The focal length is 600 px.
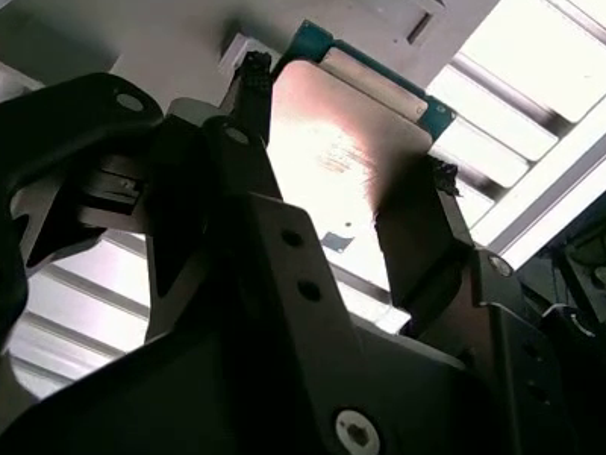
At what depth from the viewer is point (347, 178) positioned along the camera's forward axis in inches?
5.99

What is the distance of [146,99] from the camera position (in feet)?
0.362

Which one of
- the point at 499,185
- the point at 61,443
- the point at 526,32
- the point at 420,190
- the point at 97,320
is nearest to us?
the point at 61,443

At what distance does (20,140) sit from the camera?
3.36 inches

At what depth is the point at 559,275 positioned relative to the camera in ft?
4.129

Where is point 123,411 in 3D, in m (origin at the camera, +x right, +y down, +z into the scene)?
(-0.019, 0.019, 0.064)

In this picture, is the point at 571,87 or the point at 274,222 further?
the point at 571,87

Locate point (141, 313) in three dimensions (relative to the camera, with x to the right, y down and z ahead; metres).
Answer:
(-0.088, 0.046, 0.329)

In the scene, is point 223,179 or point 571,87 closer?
point 223,179

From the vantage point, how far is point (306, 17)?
0.218m

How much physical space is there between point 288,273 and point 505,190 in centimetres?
21.8

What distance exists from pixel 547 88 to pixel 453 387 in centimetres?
19.1

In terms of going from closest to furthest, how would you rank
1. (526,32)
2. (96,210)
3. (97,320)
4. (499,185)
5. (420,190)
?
(96,210), (420,190), (526,32), (499,185), (97,320)

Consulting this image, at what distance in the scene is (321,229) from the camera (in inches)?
6.34

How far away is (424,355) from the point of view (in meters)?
0.090

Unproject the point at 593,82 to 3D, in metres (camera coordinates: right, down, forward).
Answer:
(0.117, -0.059, 0.241)

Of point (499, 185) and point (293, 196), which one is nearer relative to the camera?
point (293, 196)

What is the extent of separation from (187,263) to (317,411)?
4.2 cm

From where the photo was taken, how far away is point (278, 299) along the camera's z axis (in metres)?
0.075

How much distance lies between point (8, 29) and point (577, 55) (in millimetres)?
222

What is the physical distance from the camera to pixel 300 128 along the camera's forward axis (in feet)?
0.469

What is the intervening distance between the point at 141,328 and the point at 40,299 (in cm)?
5.6
